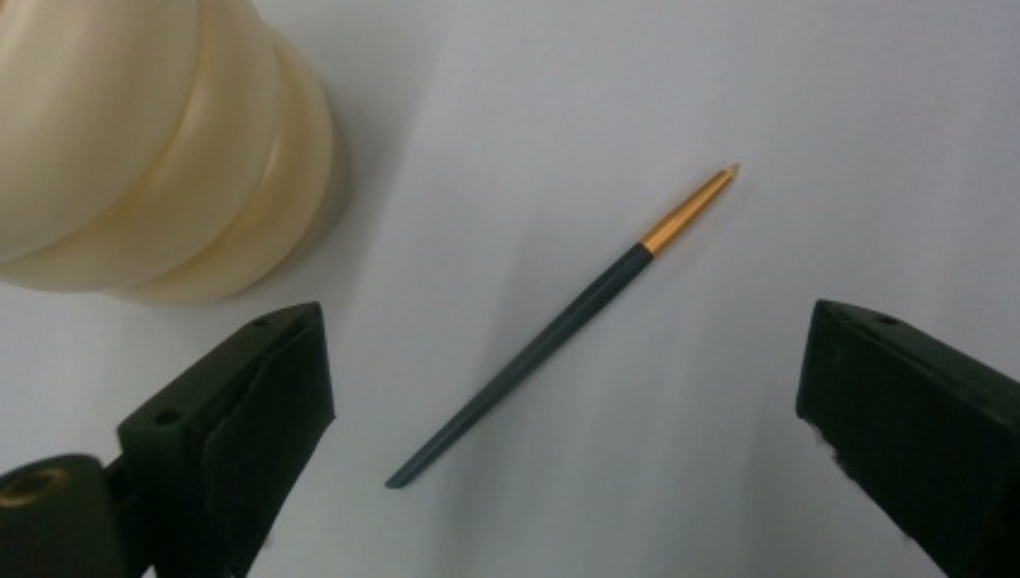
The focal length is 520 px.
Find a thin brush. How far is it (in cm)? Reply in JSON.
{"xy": [566, 326], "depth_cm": 16.5}
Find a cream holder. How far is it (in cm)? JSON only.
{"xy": [155, 145], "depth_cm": 11.1}
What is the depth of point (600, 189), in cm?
17.3
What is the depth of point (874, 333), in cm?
7.7
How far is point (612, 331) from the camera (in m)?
0.17
